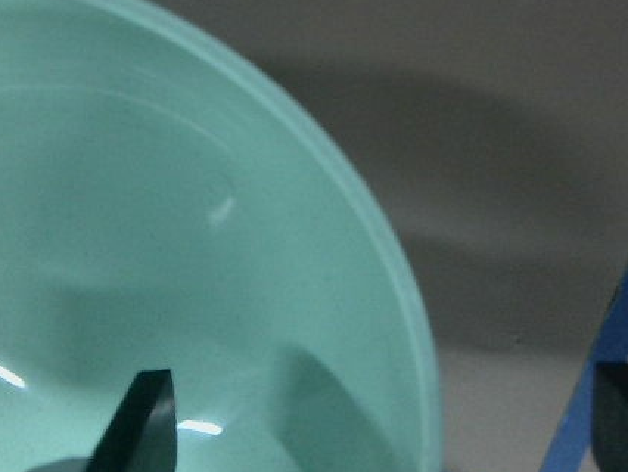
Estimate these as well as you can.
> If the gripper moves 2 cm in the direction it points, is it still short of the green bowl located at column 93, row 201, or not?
no
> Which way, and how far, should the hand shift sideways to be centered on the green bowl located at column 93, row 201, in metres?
0.069 m to the left to line up with the green bowl located at column 93, row 201.
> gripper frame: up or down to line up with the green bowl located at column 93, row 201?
In gripper coordinates, the vertical direction toward the green bowl located at column 93, row 201 is up.
